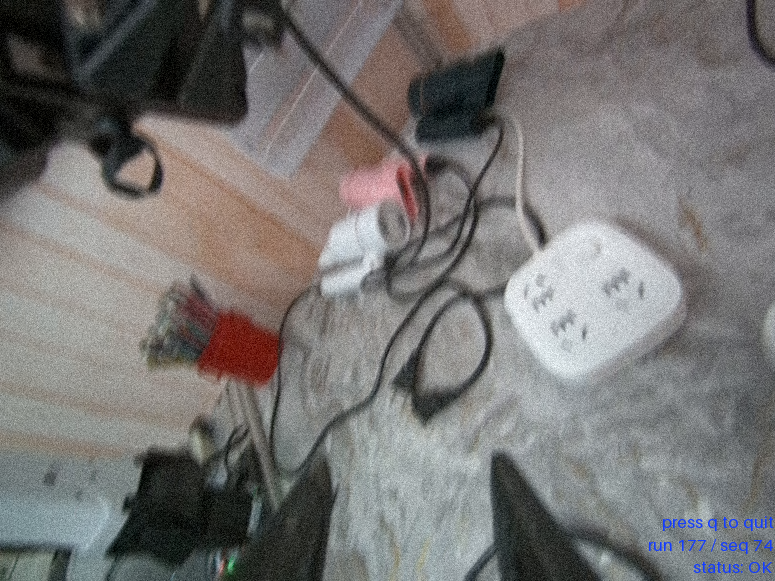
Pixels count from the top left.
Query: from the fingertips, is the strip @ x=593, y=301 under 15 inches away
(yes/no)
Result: yes
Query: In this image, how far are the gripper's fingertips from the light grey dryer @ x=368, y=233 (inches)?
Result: 14.0 inches
